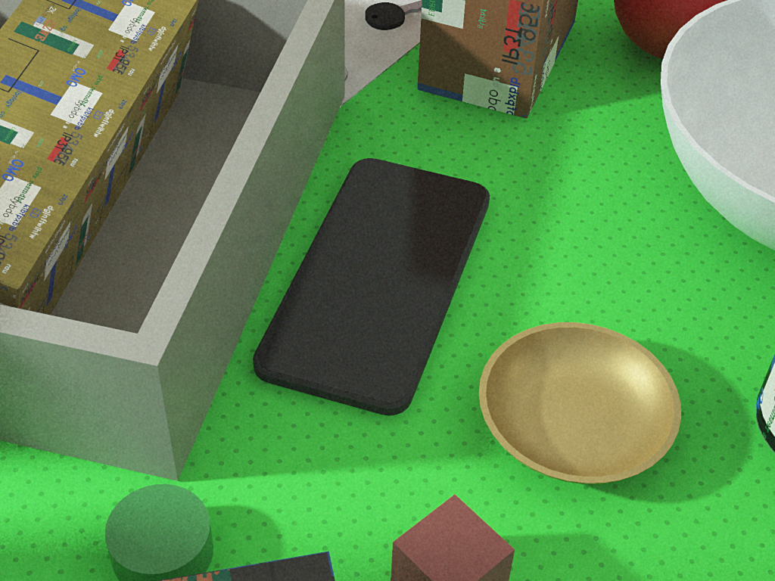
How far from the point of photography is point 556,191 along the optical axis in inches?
24.89

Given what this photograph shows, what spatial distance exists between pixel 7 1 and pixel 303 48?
7.61 inches

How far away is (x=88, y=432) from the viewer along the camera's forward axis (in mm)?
496

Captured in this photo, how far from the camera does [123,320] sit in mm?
561

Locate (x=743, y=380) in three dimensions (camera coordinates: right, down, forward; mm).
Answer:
(159, 40, 552)

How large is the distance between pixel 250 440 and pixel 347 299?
85 millimetres

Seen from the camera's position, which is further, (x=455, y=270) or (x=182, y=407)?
(x=455, y=270)

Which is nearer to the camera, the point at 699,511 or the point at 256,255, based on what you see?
the point at 699,511

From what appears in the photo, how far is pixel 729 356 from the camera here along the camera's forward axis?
1.840 ft

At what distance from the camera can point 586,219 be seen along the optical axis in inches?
24.38

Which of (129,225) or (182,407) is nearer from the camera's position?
(182,407)

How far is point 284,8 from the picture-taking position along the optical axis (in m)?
0.630

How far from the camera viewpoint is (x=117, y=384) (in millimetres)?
467

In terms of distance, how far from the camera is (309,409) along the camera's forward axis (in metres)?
0.535

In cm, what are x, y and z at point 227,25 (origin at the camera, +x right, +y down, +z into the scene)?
(-8.4, -13.9, 64.7)

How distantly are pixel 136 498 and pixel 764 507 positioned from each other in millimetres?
254

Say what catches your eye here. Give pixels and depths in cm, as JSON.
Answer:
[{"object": "key", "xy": [389, 14], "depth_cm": 72.5}, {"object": "phone", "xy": [374, 287], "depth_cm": 57.3}]

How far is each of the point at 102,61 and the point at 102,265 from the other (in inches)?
3.73
